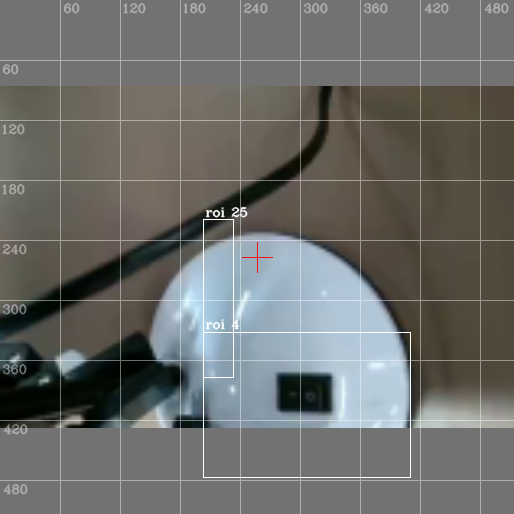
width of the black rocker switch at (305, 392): 1 inch
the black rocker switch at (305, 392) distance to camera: 6 inches
